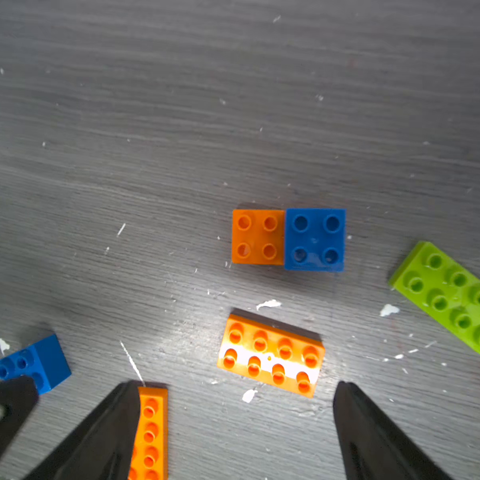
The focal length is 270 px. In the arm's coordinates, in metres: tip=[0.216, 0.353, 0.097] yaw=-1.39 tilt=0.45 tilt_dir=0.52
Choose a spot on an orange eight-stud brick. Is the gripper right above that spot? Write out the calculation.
Orange eight-stud brick: at (270, 355)
Going straight down, the gripper lands at: (266, 321)
Error right in the picture ~ 0.003 m
Error up in the picture ~ -0.019 m
Picture right, in the arm's axes = (cos(yaw), sin(yaw)) = (cos(-1.39), sin(-1.39)) = (0.180, -0.984)
Picture up, in the arm's axes = (-sin(yaw), cos(yaw)) = (0.984, 0.180)
Move = error right * picture right + error up * picture up = 0.003 * (0.180, -0.984) + (-0.019) * (0.984, 0.180) = (-0.018, -0.006) m
New position = tip + move = (0.216, 0.353) + (-0.018, -0.006) = (0.198, 0.347) m
Distance to move = sqrt((-0.018)**2 + (-0.006)**2) = 0.019 m
Lined up (within 0.02 m)? 0.019 < 0.02, so yes
